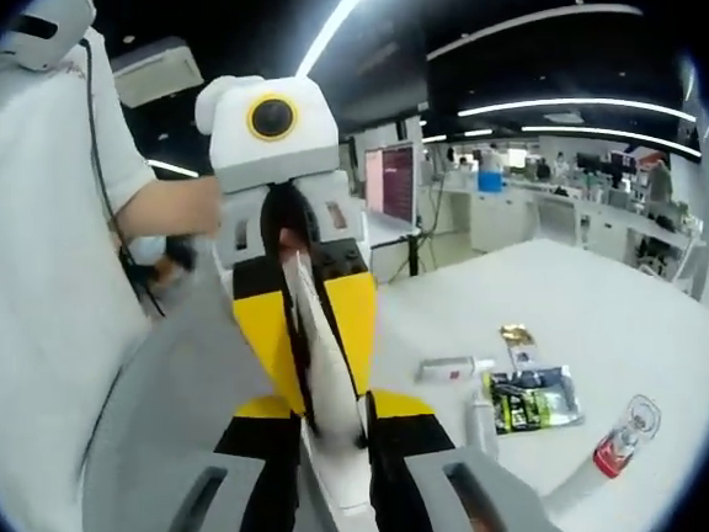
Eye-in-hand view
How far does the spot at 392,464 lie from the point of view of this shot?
2.2 in
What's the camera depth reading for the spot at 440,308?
22.1 in
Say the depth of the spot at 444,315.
20.8 in
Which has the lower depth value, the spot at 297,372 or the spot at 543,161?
The spot at 297,372
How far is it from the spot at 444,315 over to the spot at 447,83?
186.3 in
